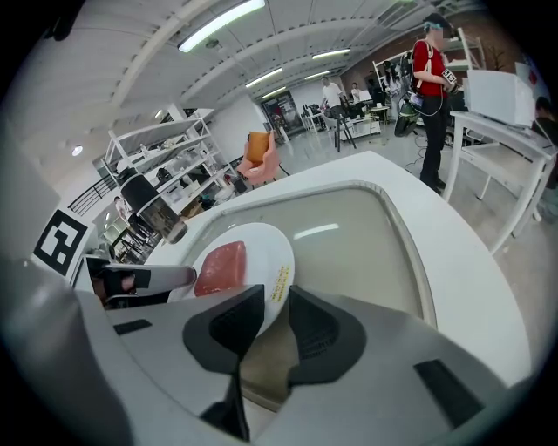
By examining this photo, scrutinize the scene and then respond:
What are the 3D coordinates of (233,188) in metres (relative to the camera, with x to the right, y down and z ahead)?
(-1.006, -0.726, 2.854)

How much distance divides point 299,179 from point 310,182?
0.039m

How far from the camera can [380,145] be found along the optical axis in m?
1.839

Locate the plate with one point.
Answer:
(267,247)

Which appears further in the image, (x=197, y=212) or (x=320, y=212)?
(x=197, y=212)

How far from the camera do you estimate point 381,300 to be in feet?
0.253

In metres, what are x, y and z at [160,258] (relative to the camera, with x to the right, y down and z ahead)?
(-0.367, 0.119, 0.325)

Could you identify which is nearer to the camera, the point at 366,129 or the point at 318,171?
the point at 318,171

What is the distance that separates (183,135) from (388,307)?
3.784 m

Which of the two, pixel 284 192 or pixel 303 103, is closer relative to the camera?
pixel 284 192

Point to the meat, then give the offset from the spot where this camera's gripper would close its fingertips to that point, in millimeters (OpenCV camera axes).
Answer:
(221, 266), offset (-56, 0, 32)

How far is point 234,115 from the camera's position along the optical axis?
13.172 feet

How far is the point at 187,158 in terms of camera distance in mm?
1854

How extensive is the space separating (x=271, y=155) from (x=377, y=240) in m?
2.023

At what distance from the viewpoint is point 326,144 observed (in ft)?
9.639

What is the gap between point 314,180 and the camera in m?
0.253

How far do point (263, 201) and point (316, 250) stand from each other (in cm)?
16.2

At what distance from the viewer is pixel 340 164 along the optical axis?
0.264m

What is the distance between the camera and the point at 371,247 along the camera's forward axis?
4.41 inches
